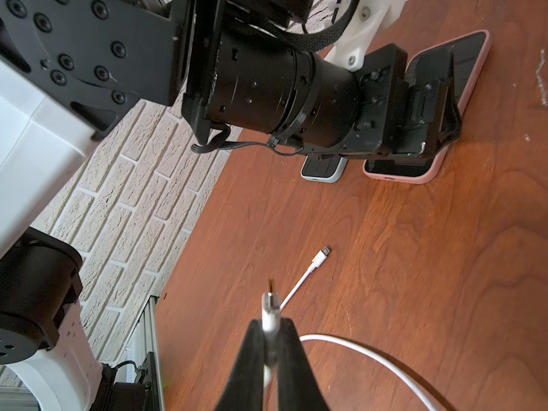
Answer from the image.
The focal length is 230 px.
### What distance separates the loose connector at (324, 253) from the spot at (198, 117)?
approx 188 mm

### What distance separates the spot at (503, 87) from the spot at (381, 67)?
approx 125 mm

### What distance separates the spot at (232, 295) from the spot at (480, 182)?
approx 337 mm

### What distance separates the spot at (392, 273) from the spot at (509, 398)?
approx 88 mm

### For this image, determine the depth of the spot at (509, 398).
128 mm from the camera.

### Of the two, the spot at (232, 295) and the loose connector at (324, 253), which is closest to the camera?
Should be the loose connector at (324, 253).

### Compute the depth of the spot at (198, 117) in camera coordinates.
135 mm.

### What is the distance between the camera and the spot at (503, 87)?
193 mm.

